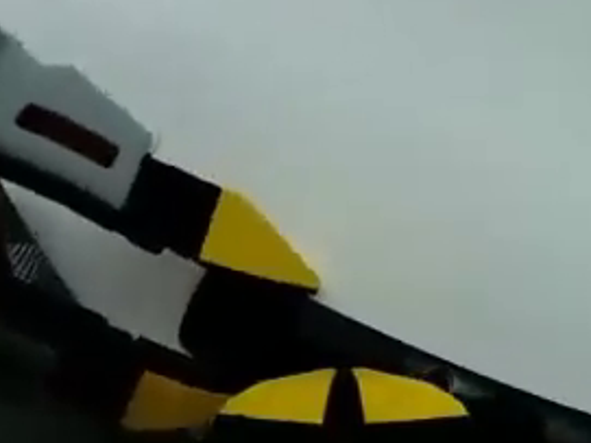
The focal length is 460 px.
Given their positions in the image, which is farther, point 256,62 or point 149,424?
point 256,62

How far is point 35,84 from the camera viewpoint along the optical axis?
9.4cm

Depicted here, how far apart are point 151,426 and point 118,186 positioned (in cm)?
6.7

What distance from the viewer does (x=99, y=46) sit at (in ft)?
0.78

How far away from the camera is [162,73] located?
0.688 ft

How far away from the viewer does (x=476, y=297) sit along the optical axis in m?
0.14

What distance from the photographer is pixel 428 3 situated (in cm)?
16.7

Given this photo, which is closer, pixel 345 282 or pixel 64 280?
pixel 345 282

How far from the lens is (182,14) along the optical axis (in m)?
0.22

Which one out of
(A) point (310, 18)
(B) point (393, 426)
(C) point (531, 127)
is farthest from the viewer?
(A) point (310, 18)

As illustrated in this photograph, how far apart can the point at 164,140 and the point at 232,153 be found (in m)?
0.04

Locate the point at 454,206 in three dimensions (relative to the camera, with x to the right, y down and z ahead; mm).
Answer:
(52, -4, 145)

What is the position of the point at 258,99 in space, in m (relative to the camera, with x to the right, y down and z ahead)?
(-0.016, -0.050, 0.184)

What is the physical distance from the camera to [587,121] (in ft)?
0.43

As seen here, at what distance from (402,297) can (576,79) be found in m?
0.10

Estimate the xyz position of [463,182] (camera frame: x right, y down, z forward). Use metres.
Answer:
(0.056, -0.012, 0.145)

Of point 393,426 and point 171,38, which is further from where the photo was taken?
point 171,38

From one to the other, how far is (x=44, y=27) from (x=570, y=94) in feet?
1.06

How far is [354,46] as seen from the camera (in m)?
0.17

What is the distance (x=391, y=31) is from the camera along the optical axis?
0.555 ft

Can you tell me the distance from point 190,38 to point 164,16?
0.03 metres

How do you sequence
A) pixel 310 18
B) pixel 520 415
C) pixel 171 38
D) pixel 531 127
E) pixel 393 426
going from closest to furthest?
1. pixel 393 426
2. pixel 520 415
3. pixel 531 127
4. pixel 310 18
5. pixel 171 38

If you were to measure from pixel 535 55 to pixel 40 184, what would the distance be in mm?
166
